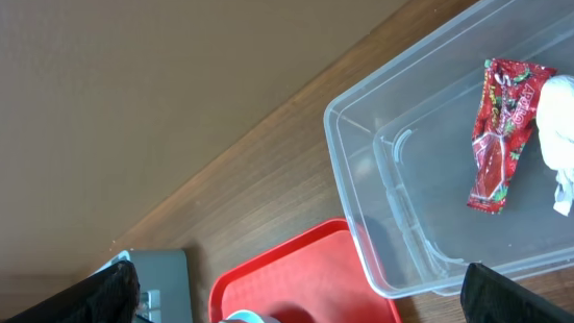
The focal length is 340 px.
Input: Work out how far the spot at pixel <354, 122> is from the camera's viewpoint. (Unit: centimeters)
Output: 34.9 cm
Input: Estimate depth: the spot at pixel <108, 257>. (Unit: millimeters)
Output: 869 mm
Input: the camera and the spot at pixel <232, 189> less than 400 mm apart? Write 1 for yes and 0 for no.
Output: 0
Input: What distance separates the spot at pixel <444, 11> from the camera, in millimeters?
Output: 373 mm
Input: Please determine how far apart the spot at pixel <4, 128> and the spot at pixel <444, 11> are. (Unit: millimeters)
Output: 567 mm
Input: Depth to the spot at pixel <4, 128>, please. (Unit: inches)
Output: 17.7 in
